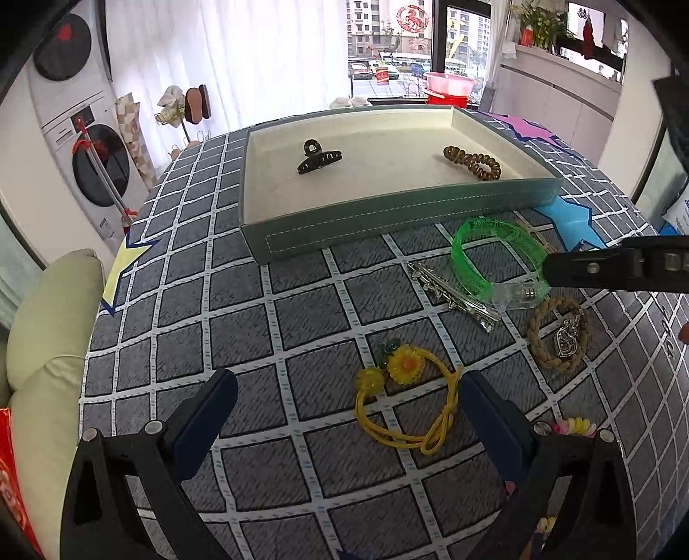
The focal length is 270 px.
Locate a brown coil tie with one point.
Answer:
[474, 162]

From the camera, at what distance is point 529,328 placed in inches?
5.08

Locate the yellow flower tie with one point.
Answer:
(405, 387)

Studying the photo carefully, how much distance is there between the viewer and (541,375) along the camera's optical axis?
114mm

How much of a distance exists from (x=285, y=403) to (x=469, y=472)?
0.093m

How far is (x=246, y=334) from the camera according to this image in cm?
14.1

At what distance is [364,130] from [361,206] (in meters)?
0.210

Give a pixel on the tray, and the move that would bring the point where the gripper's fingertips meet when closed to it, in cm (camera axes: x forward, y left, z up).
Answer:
[387, 224], offset (4.2, -2.7, 8.2)

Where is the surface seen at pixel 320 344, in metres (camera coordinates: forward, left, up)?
(0.135, 0.014, -0.026)

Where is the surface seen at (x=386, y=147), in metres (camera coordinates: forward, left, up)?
(0.259, -0.044, 0.162)

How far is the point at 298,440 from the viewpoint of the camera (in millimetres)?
107

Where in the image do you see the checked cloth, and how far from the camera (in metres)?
[259,336], 0.139 metres

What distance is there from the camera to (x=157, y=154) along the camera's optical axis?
132.2 centimetres

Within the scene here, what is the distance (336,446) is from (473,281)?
115 millimetres

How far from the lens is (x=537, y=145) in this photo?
0.997 feet

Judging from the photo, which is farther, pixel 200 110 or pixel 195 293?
pixel 200 110

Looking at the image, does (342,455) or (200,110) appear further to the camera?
(200,110)

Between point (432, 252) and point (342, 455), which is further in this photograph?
point (432, 252)

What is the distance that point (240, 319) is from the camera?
0.147 meters

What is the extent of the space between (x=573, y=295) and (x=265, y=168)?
30.1cm

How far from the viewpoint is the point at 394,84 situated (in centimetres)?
152.9
